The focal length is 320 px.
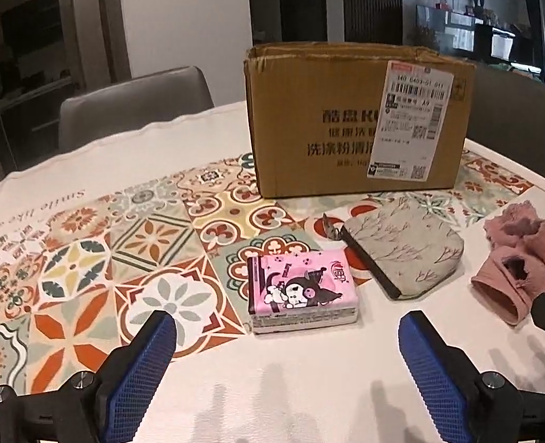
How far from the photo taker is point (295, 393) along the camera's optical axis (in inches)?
6.78

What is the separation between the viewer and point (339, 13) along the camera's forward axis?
2.283 metres

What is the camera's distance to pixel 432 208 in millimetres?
316

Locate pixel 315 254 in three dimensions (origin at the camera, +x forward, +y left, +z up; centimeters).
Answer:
(23.1, -3.1, -2.4)

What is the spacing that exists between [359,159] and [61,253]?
33.7cm

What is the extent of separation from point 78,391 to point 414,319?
0.352 ft

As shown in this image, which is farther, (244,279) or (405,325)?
(244,279)

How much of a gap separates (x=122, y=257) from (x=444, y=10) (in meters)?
3.553

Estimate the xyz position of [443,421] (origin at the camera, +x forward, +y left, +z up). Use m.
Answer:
(0.068, -0.047, -0.055)

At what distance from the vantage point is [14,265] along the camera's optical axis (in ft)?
0.947

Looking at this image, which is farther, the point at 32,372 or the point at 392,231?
the point at 392,231

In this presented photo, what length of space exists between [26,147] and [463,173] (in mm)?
3681

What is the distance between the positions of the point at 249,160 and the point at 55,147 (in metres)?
3.294

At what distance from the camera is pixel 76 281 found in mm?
265

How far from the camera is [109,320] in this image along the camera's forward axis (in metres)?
0.225

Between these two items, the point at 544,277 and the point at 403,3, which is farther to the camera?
the point at 403,3

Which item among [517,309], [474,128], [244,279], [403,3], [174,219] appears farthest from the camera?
[403,3]

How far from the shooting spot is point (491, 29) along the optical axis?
2.620 meters

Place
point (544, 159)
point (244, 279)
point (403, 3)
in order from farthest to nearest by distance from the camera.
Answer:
point (403, 3), point (544, 159), point (244, 279)

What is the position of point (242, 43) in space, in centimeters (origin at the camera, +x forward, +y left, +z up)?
(138.6, 15.2, 85.2)

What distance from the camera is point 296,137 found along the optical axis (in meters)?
0.305

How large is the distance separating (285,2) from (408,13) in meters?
1.346

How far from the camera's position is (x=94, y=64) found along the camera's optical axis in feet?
4.152
